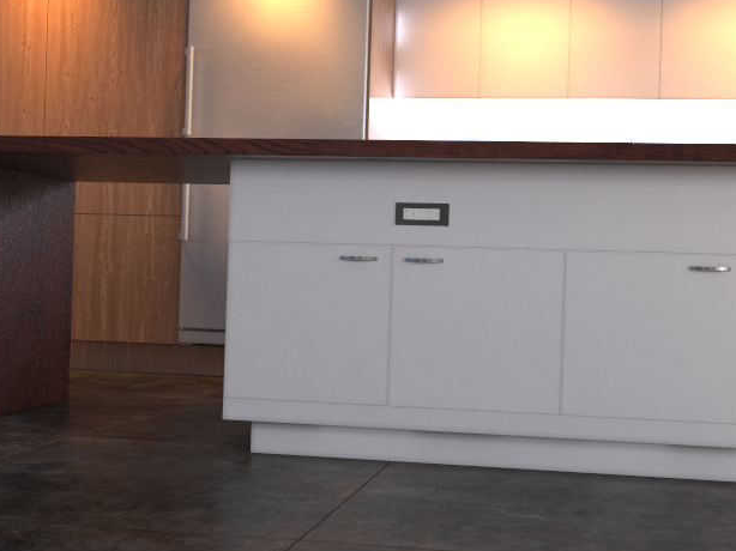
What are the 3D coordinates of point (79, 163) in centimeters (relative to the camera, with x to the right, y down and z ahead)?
(-97, -38, 366)

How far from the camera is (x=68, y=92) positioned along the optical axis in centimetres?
574

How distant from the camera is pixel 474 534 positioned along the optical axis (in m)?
2.36

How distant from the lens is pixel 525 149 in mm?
2983

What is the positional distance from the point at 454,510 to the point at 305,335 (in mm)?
868

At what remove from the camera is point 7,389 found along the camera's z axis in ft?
13.5

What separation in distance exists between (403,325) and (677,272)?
0.82 meters

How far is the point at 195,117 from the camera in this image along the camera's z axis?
5.54 m

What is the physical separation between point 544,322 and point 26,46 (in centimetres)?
383

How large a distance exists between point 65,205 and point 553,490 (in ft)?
8.31

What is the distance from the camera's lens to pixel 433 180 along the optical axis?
316 centimetres

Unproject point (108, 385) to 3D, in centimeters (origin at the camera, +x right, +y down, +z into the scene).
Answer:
(-121, 51, 508)

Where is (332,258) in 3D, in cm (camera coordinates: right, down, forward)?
(-11, -5, 323)

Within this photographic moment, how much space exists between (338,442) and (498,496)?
680mm

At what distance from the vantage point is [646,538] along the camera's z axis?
7.71 feet

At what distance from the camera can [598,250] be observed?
3.05m

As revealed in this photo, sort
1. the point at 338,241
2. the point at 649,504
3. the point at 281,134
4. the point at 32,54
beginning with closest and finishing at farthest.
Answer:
1. the point at 649,504
2. the point at 338,241
3. the point at 281,134
4. the point at 32,54

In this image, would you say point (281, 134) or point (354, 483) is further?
point (281, 134)

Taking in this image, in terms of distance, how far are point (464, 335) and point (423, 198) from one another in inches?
16.9

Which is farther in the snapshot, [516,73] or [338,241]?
[516,73]

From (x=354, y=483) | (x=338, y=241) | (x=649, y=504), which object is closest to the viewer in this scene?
(x=649, y=504)

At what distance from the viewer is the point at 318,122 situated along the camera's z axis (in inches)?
212
